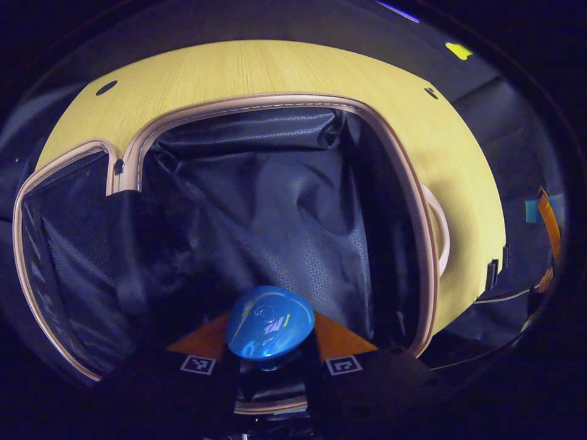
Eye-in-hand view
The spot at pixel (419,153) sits 10.6in from the camera.
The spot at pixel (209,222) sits 6.7in from the camera.
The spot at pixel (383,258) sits 7.0in from the camera.
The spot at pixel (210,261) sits 6.4in from the camera.
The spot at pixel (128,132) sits 6.7in from the camera.
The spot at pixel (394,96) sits 11.0in from the camera.
